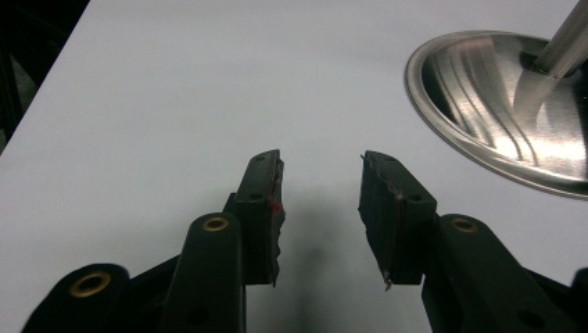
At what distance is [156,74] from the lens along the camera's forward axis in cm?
19.2

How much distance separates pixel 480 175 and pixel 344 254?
0.261ft

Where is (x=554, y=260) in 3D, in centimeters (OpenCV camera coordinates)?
(10.3, 3.7, 11.8)

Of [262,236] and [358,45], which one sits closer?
[262,236]

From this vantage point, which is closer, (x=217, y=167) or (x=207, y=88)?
(x=217, y=167)

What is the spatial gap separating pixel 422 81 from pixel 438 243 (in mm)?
146

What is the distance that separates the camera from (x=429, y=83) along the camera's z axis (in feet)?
0.59

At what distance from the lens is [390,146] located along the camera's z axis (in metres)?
0.16

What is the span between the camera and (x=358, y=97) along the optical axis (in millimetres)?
180

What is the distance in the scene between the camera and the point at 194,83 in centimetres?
18.6

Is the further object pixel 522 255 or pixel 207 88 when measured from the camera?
pixel 207 88

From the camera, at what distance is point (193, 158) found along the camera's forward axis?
0.15 metres

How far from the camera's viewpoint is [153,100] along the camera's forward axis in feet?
0.58

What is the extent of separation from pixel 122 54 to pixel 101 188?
0.372 feet

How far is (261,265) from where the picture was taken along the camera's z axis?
0.07 meters

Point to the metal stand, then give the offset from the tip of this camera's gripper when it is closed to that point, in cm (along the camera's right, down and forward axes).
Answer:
(484, 104), offset (9.8, -3.7, 5.8)

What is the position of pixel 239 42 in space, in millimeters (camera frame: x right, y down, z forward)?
(-40, -90, 217)

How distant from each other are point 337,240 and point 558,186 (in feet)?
0.35
